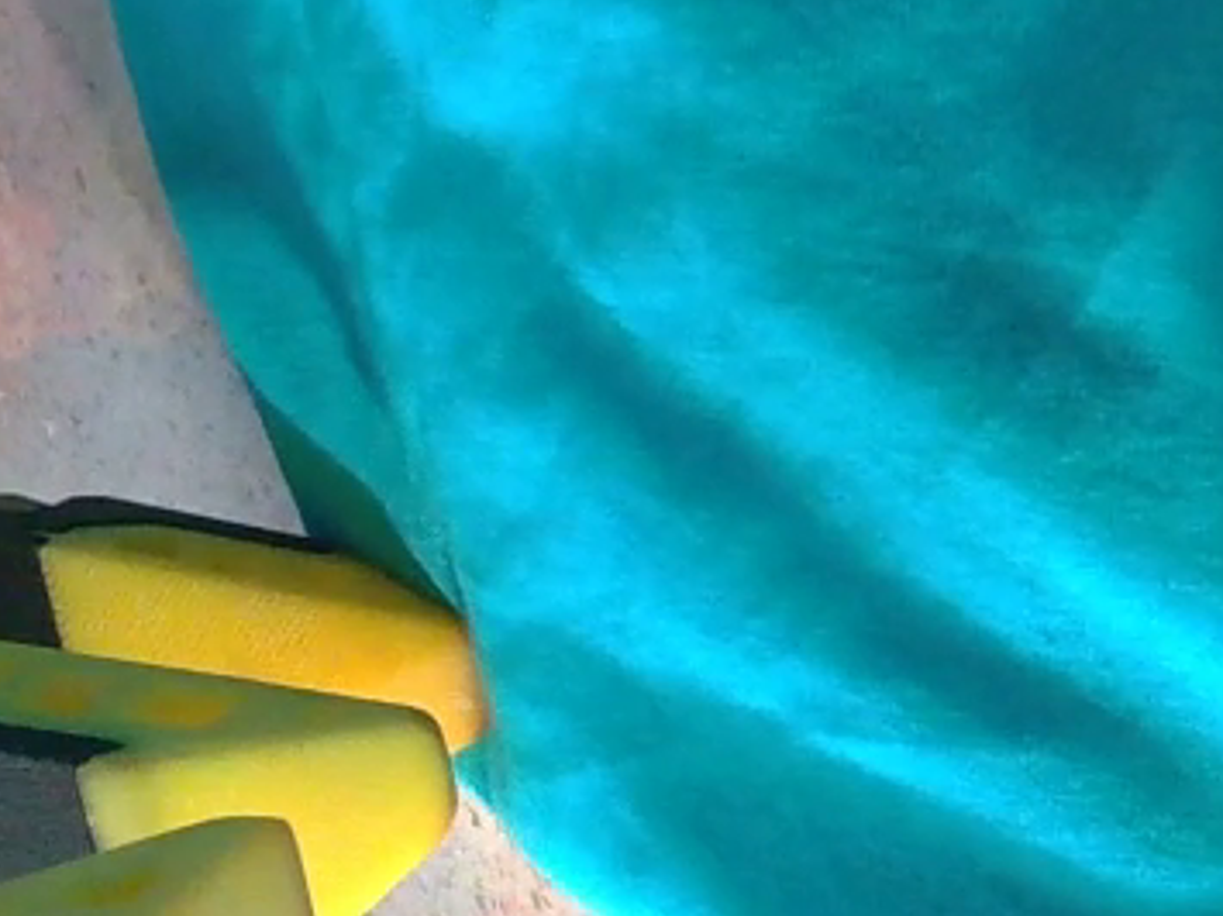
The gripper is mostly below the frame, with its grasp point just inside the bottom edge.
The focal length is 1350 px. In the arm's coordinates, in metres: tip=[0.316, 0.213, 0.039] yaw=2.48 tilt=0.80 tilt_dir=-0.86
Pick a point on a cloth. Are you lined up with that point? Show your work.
Cloth: at (1062, 173)
Where the gripper would land, going straight down: (1030, 748)
Error right in the image ≈ 0.001 m
Error up in the image ≈ 0.046 m
Image right, in the arm's axes = (cos(yaw), sin(yaw)) = (cos(2.48), sin(2.48)) = (-0.789, 0.614)
Image up, in the arm's axes = (-sin(yaw), cos(yaw)) = (-0.614, -0.789)
Move = error right * image right + error up * image up = 0.001 * (-0.789, 0.614) + 0.046 * (-0.614, -0.789) = (-0.029, -0.036) m
Target = tip + move = (0.316, 0.213) + (-0.029, -0.036) = (0.287, 0.177) m
Length of the move = sqrt((-0.029)^2 + (-0.036)^2) = 0.046 m
Lined up (within 0.02 m)? 0.046 >= 0.02, so no
